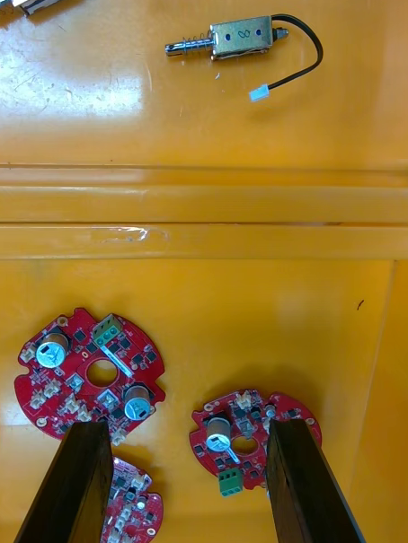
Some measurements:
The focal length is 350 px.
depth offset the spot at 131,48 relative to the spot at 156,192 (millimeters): 39
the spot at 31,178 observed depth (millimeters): 187
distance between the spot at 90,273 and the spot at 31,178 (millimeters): 63
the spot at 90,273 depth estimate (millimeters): 212
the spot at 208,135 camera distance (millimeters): 194
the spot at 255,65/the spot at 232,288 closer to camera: spot at 255,65
